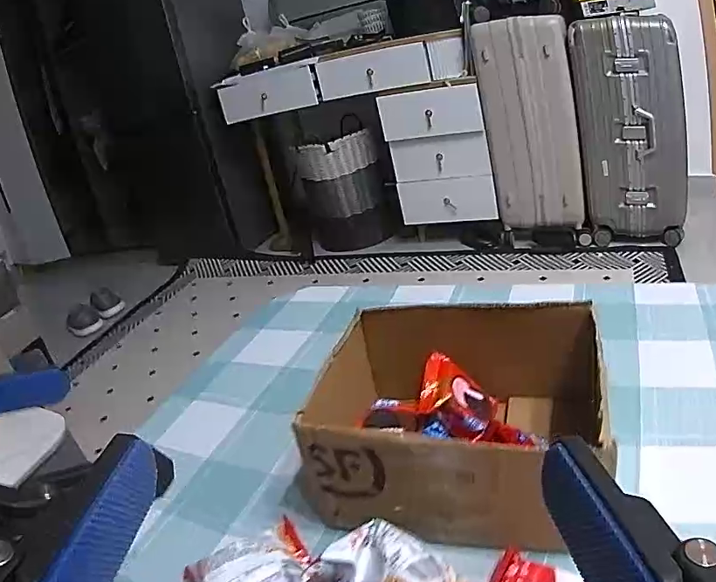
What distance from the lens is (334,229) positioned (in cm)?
220.5

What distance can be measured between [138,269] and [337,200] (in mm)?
1275

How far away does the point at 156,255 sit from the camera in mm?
2845

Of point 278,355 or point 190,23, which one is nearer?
point 278,355

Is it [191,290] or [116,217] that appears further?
[116,217]

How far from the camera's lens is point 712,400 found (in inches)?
15.79

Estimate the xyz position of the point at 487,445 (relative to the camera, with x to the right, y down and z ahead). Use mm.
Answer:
(75, 88, 293)

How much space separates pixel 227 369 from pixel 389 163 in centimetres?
160.9

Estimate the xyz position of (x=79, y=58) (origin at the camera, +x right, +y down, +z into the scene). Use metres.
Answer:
(-1.417, -1.195, 2.291)

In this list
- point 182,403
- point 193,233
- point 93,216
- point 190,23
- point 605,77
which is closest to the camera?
point 182,403

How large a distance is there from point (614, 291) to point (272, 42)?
191.4 centimetres

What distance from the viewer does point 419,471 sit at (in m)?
0.321

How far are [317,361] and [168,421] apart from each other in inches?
7.19

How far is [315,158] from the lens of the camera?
6.709 feet

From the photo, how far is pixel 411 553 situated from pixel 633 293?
45.4cm

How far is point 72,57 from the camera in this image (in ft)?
7.601

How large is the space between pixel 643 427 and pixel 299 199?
2.175m

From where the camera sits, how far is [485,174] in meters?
1.836

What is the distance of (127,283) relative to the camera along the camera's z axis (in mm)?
2579

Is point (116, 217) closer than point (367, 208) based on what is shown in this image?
No

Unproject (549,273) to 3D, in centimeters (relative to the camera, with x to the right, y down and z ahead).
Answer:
(61.9, -5.8, 165.9)

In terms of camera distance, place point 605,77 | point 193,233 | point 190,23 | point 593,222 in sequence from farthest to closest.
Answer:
point 193,233
point 190,23
point 593,222
point 605,77

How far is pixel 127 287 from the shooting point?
2.529 m
